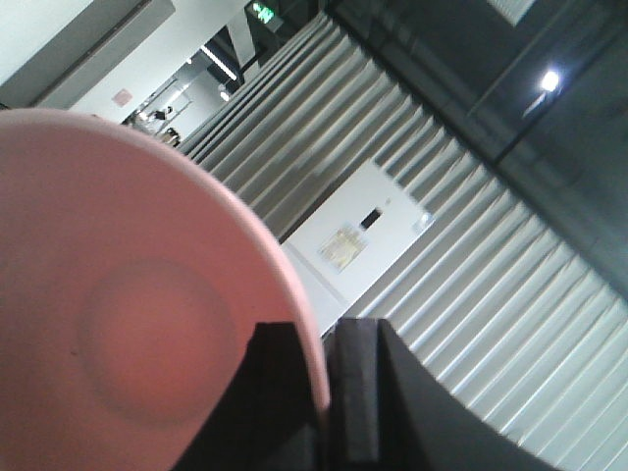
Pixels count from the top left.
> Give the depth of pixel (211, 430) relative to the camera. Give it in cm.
8
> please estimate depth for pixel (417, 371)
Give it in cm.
9
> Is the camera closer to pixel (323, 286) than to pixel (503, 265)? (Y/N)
Y.
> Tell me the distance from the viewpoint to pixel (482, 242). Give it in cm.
351
